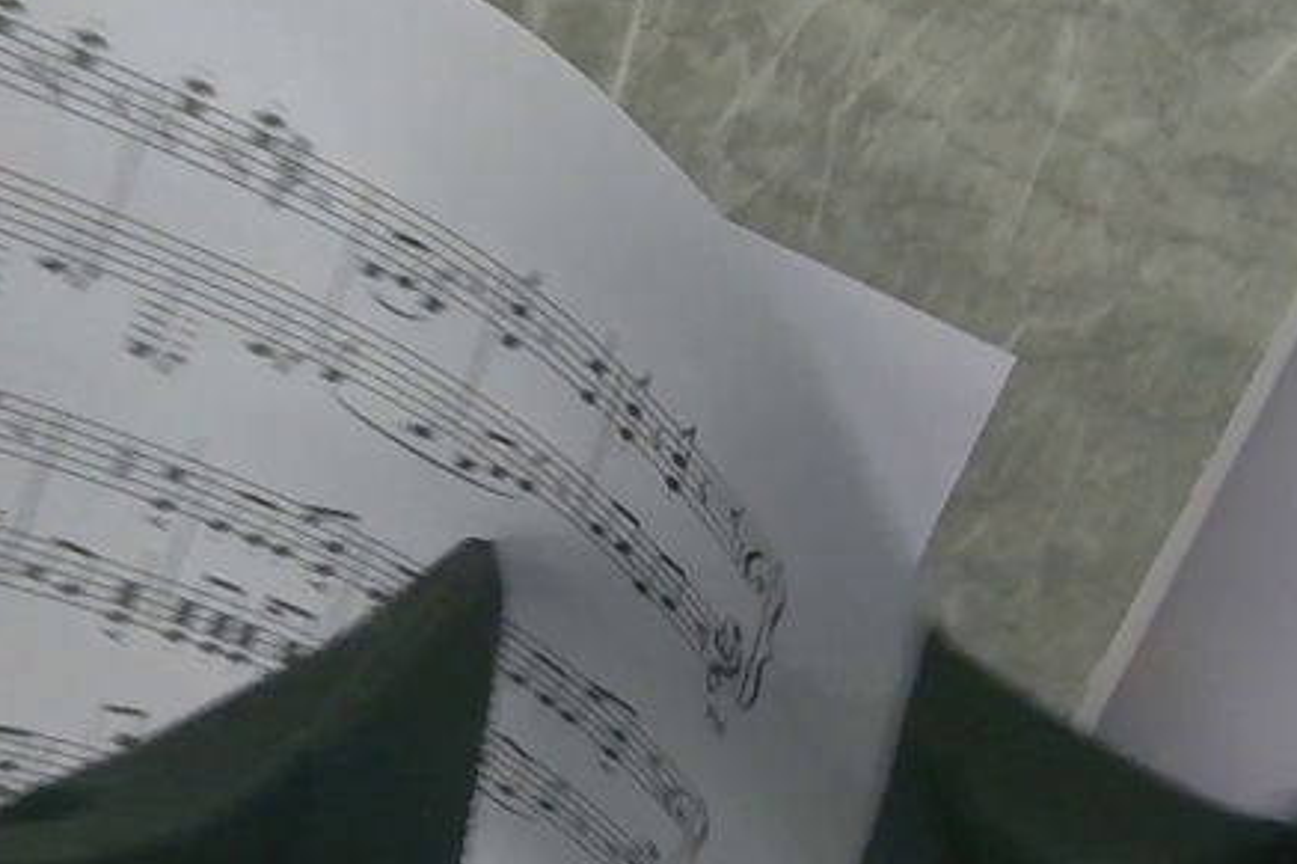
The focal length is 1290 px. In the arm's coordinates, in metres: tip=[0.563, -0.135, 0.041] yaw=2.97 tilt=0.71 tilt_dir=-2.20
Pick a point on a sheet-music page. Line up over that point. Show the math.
Sheet-music page: at (63, 271)
Spot straight below the gripper: (588, 496)
Offset right in the image: about -0.061 m
Offset up in the image: about 0.033 m
Image right, in the arm's axes = (cos(yaw), sin(yaw)) = (cos(2.97), sin(2.97)) = (-0.985, 0.171)
Image up, in the arm's axes = (-sin(yaw), cos(yaw)) = (-0.171, -0.985)
Move = offset right * image right + offset up * image up = -0.061 * (-0.985, 0.171) + 0.033 * (-0.171, -0.985) = (0.054, -0.043) m
New position = tip + move = (0.563, -0.135) + (0.054, -0.043) = (0.617, -0.178) m
Distance to move = sqrt(0.054^2 + (-0.043)^2) = 0.069 m
Lined up before moving (within 0.02 m)? 0.069 >= 0.02, so no
